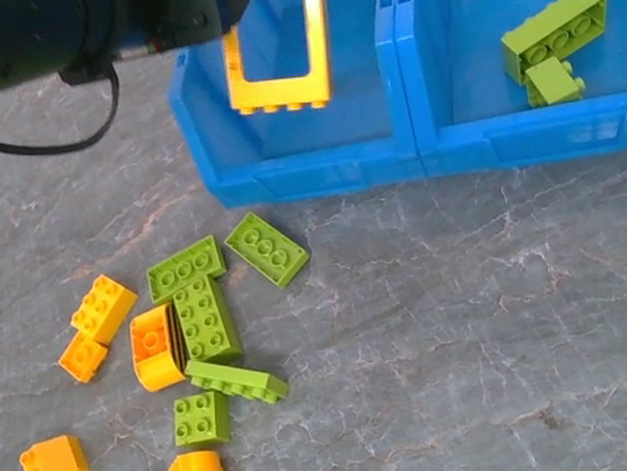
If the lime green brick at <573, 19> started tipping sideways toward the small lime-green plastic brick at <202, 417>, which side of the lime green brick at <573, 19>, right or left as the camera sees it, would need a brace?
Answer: Left
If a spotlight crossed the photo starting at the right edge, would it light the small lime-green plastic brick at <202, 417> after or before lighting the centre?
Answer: After
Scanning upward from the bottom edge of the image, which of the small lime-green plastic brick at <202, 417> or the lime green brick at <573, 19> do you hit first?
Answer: The small lime-green plastic brick
